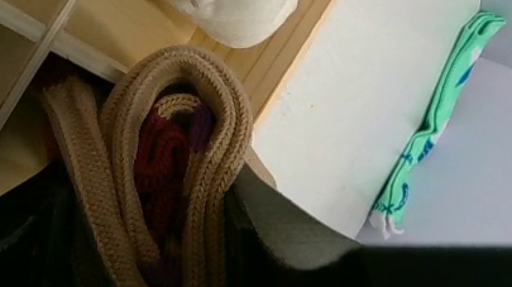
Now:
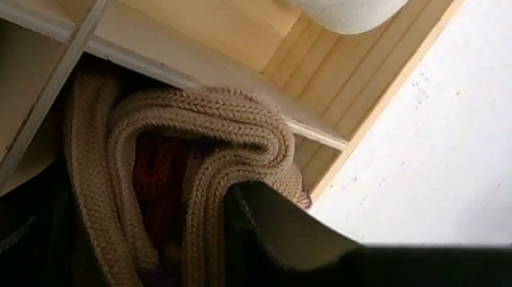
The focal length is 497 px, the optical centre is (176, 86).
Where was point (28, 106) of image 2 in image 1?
out of view
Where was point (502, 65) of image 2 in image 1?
[343, 82]
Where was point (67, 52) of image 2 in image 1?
[37, 51]
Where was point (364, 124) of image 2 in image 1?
[255, 125]
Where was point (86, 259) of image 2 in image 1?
on the gripper
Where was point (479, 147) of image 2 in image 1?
[328, 154]
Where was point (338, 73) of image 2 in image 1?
hidden
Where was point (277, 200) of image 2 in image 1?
on the gripper
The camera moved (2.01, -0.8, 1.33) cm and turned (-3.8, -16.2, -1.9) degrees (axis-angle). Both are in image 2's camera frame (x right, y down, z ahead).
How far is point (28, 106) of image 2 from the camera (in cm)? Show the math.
In image 1: out of view, so can't triangulate
Estimated depth ≈ 8.9 cm
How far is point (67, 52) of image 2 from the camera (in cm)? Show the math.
In image 1: (37, 51)
Lens distortion: small
With the camera's turn undone = (37, 51) rotated by (3.8, 16.2, 1.9) degrees = (182, 17)
Shift in x = 182 − 67 = 115 px
Pixels from centre = 182 − 176 = 6 px
Depth = (focal length × move right − pixels from centre × move ahead) ÷ shift = (497 × 2.01 − 6 × 1.33) ÷ 115 = (998.97 − 7.98) ÷ 115 = 990.99 ÷ 115 = 8.6 cm
